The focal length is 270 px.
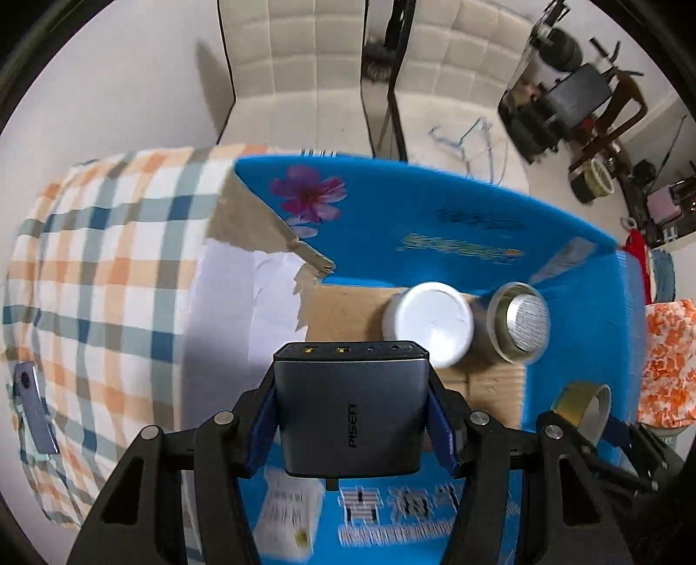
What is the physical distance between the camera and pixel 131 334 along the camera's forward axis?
207mm

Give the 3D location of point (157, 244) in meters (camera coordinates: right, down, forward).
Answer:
(-0.203, -0.055, 0.223)

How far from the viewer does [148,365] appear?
206 mm

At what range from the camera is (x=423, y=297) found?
0.195 metres

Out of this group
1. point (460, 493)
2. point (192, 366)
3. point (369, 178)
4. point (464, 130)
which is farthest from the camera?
point (464, 130)

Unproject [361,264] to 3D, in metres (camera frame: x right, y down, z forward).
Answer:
(0.009, -0.026, 0.212)

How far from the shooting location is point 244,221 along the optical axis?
148 mm

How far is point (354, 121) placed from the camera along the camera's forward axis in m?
0.615

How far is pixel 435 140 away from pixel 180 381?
0.764 m

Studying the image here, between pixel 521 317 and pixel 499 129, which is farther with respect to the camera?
pixel 499 129

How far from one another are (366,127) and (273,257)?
0.609 metres

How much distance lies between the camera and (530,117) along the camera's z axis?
959mm

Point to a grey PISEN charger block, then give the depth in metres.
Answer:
[350,409], 0.090 metres

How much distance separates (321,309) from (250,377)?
0.268 ft

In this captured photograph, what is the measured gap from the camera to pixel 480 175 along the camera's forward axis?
2.009ft

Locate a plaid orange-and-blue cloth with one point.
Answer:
[100, 243]

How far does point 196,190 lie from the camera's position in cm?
23.4

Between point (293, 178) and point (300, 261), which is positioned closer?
point (293, 178)

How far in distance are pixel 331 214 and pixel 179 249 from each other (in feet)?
0.561
